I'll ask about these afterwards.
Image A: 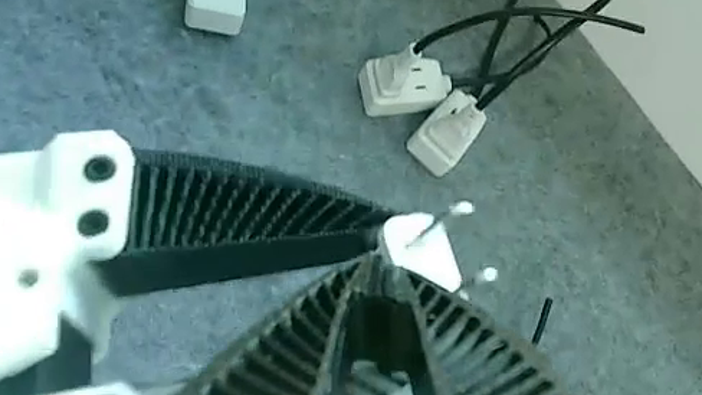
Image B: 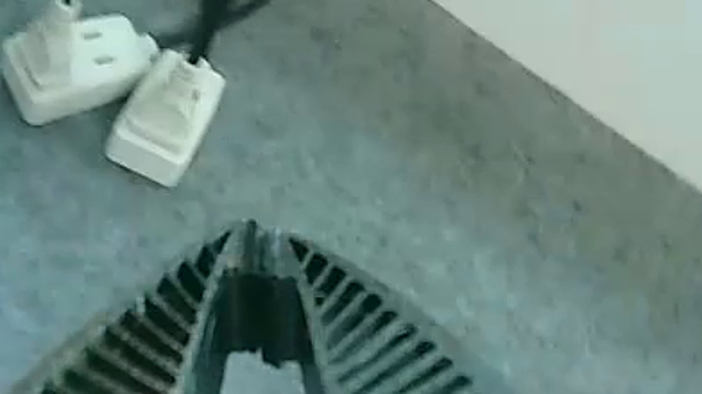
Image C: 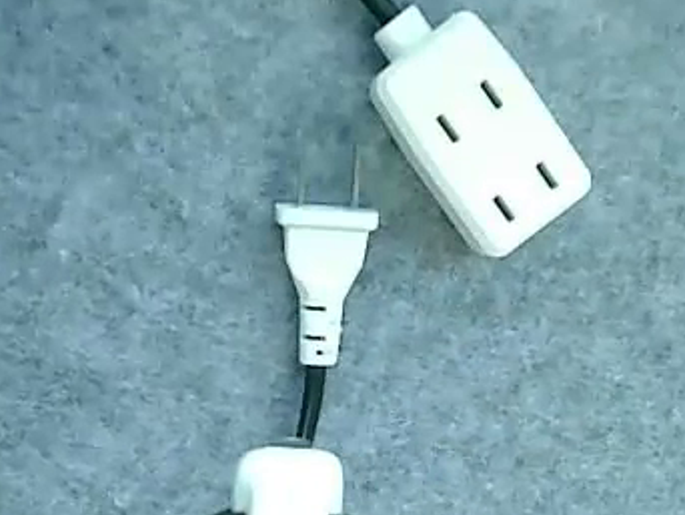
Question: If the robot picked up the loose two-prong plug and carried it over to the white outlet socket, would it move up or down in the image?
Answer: Up

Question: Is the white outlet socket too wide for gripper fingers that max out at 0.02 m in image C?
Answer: Yes

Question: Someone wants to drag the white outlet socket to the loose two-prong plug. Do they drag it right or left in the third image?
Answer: Left

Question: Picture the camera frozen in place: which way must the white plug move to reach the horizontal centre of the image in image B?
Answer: Right

